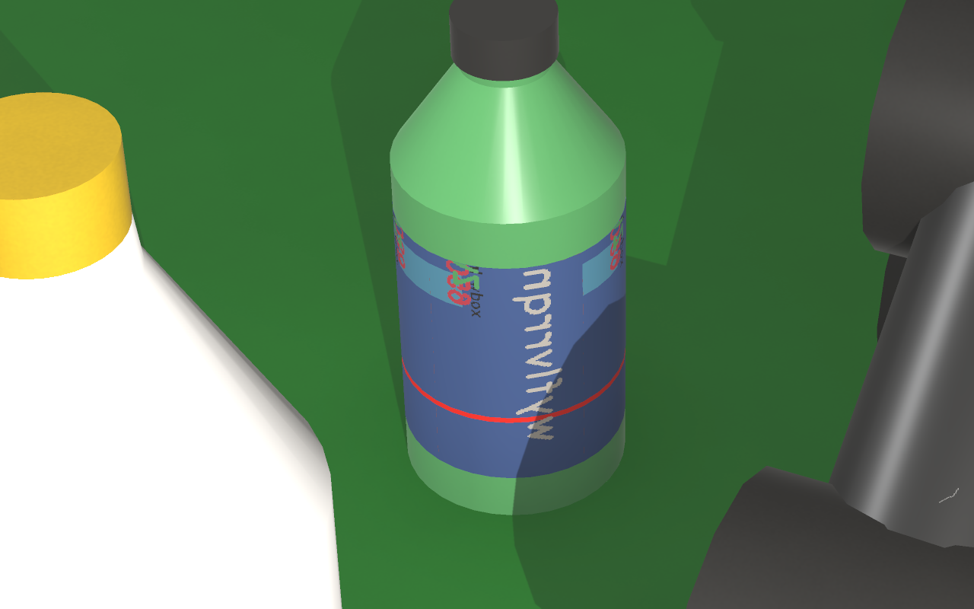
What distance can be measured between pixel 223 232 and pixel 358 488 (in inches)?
5.52

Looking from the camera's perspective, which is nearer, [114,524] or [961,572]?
[114,524]

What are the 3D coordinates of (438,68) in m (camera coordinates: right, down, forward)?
(-0.018, -0.087, 1.022)

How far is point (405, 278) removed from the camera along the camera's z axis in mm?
801

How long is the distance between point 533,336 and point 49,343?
0.348 metres

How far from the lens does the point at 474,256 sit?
77.4 cm

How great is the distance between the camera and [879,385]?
1.768 feet

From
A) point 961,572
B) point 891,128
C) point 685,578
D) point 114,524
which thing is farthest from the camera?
point 685,578

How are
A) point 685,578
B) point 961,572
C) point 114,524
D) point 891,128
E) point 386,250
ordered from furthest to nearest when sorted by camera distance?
point 386,250
point 685,578
point 891,128
point 961,572
point 114,524

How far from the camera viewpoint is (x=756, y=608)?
1.677 ft

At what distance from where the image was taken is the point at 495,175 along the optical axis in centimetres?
76.4

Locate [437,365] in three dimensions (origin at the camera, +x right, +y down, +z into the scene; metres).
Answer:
(-0.014, 0.018, 0.807)

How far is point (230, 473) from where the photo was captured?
47.2 cm

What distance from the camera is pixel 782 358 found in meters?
0.886

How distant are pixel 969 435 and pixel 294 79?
533 millimetres

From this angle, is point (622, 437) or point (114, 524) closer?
point (114, 524)

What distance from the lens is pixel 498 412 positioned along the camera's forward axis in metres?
0.808

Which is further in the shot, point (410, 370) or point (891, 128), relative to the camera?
point (410, 370)

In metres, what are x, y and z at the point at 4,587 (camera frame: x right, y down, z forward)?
(-0.080, 0.047, 0.461)

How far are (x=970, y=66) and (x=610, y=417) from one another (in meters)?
0.303

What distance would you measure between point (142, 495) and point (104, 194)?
0.170 ft

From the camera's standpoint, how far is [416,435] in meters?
0.837

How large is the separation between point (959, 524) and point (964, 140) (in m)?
0.078
